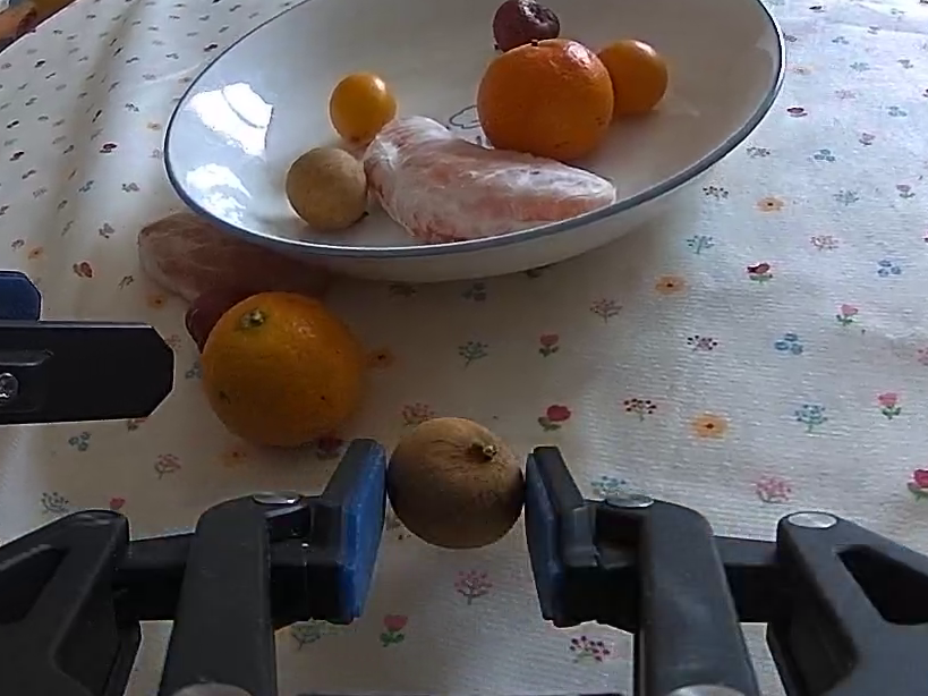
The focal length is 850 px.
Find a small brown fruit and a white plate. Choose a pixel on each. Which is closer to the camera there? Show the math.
Small brown fruit: at (451, 474), depth ≈ 12.6 cm
White plate: at (414, 24), depth ≈ 34.4 cm
Depths: 12.6 < 34.4
Answer: small brown fruit
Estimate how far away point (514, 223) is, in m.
0.23
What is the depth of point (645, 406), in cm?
19.7
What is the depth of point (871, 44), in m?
0.31
